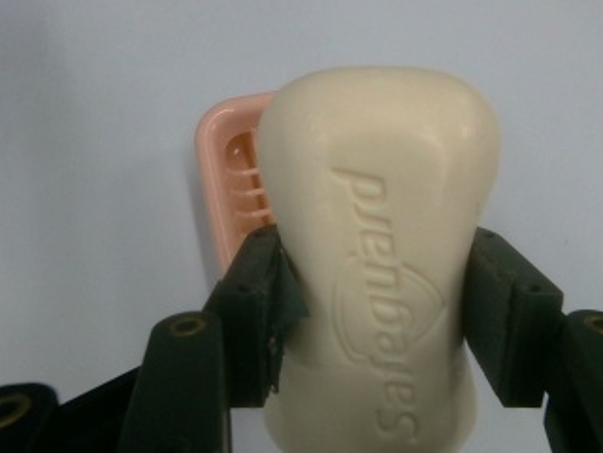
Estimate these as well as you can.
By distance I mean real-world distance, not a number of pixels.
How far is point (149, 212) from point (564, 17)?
I get 10.1 inches.
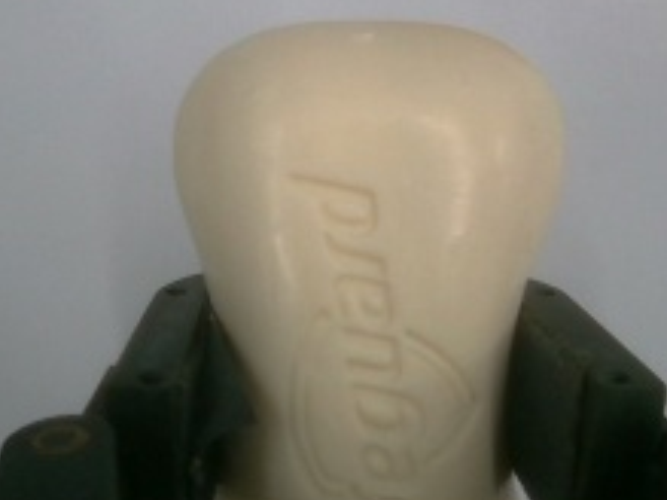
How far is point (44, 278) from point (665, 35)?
I get 6.8 inches.
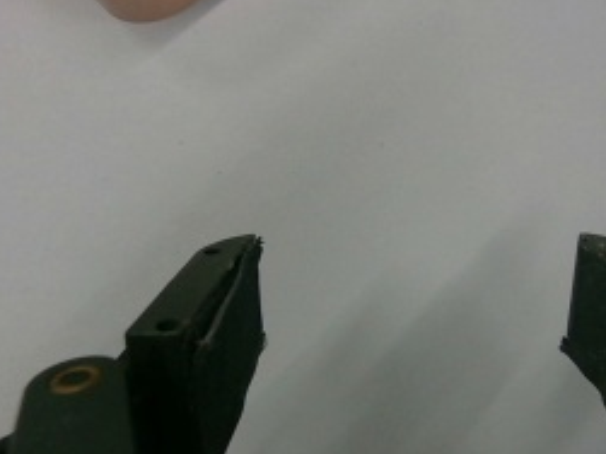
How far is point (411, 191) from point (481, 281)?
I get 1.2 inches.
